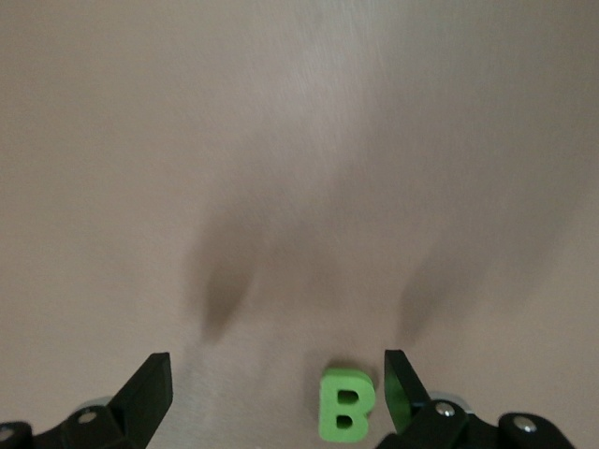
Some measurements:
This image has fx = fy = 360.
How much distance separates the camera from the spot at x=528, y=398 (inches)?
6.5
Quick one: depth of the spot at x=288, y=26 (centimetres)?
16.2
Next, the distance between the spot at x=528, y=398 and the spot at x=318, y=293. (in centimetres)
10.8
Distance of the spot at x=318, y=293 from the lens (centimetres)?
16.8
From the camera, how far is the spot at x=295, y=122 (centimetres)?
16.4
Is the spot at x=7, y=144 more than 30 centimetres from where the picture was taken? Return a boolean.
false
